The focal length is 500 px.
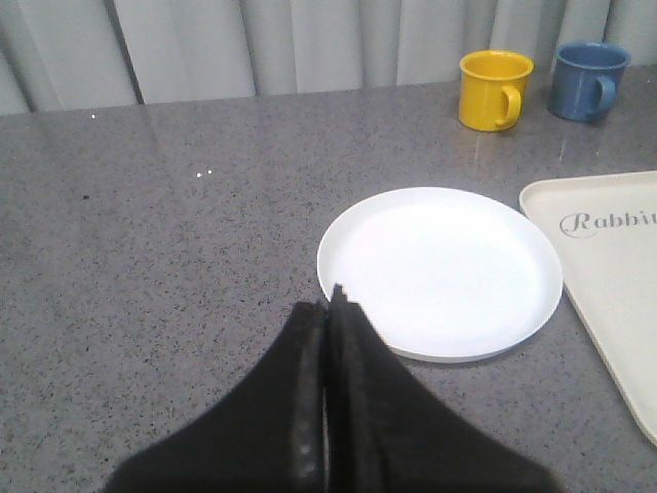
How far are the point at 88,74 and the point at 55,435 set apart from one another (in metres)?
0.484

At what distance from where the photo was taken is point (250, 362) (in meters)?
0.355

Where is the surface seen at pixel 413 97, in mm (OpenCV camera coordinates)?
(109, -164, 654)

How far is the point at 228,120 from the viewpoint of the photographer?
63.8cm

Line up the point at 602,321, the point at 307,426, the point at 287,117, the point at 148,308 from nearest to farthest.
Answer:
1. the point at 307,426
2. the point at 602,321
3. the point at 148,308
4. the point at 287,117

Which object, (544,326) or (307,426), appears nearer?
(307,426)

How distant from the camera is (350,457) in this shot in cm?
7.3

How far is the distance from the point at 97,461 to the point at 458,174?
0.394 m

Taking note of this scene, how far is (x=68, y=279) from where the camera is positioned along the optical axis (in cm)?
43.2

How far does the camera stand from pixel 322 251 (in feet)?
1.350

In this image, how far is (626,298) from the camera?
37.3 centimetres

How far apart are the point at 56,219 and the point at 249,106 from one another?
0.908 ft

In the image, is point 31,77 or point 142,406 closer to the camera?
point 142,406

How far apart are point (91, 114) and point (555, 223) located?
584mm

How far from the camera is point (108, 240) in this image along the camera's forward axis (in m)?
0.469

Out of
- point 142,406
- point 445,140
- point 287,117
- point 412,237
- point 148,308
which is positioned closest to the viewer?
point 142,406

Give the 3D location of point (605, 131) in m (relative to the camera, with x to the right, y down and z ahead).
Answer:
(0.302, -0.101, 0.557)

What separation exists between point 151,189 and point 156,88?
20.4 cm

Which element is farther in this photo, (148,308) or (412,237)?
(412,237)

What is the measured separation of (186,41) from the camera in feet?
2.063

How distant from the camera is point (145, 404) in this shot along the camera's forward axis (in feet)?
1.101

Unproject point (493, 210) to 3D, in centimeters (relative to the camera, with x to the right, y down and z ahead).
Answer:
(14.3, -1.2, 44.1)

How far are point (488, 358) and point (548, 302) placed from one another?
62 mm
